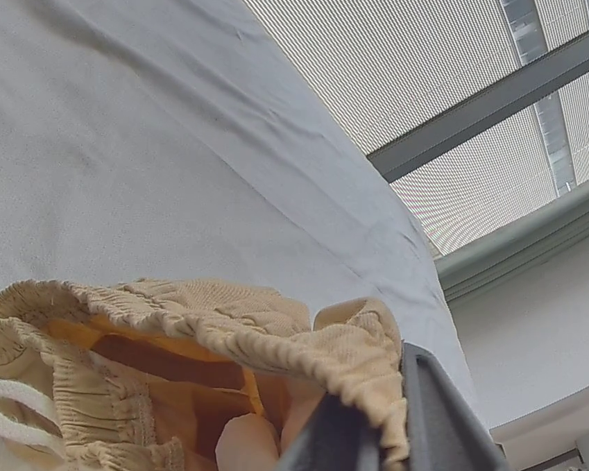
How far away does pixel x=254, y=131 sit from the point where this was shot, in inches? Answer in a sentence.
The range from the camera to pixel x=254, y=131 is 25.9 in.

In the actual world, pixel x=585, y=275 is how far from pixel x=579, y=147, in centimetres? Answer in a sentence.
The actual distance between pixel x=585, y=275 and pixel x=579, y=147 is close to 77.1 cm.

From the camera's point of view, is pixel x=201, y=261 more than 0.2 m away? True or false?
True.

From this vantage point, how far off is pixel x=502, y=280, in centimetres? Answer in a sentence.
The camera is separated from pixel x=502, y=280 by 190.2 cm.

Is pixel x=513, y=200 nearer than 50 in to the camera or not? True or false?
False.

